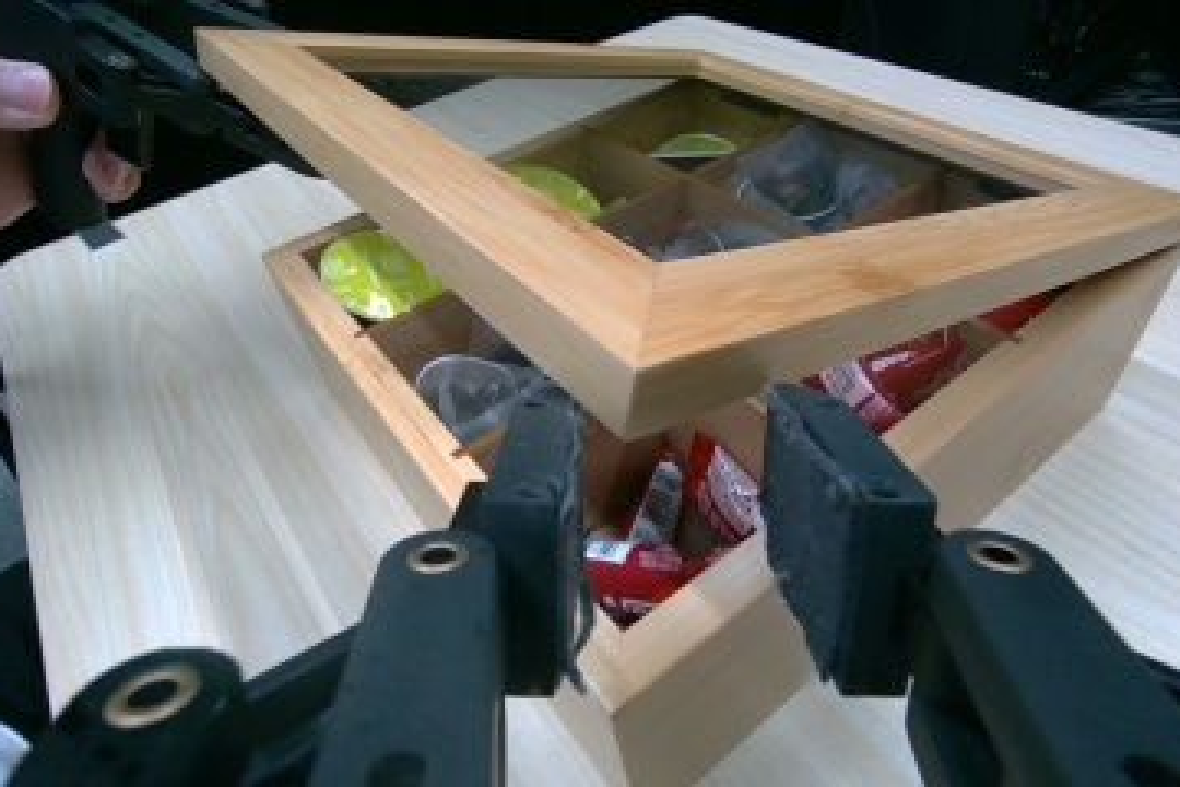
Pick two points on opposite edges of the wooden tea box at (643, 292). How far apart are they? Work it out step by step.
Actual size ≈ 29.9 cm
Opposite edges: (276, 276), (1147, 314)
Size in pixels = √((1147 - 276)² + (314 - 276)²) = 872 px
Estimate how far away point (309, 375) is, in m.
0.337
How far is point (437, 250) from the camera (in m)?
0.118
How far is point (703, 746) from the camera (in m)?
0.178
